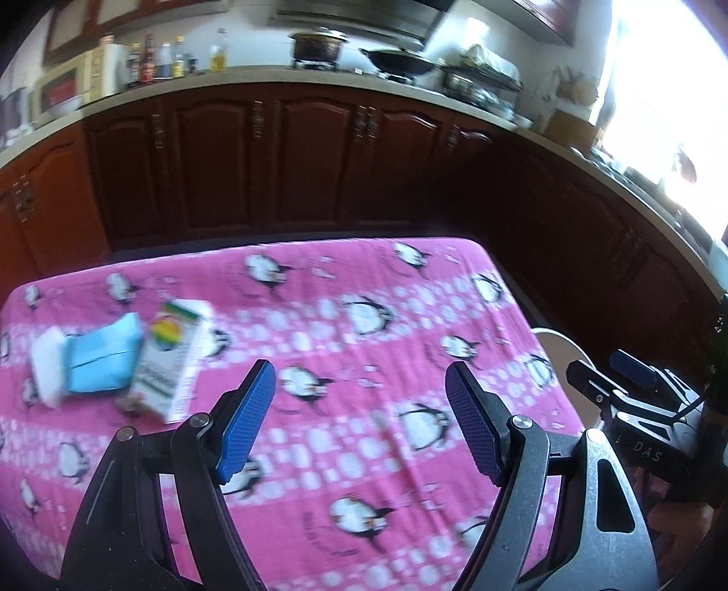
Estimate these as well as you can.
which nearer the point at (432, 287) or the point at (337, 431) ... point at (337, 431)
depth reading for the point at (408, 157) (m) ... 1.142
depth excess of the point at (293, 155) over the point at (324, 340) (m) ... 0.685
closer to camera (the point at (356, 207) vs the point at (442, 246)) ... point at (442, 246)
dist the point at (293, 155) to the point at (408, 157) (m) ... 0.509
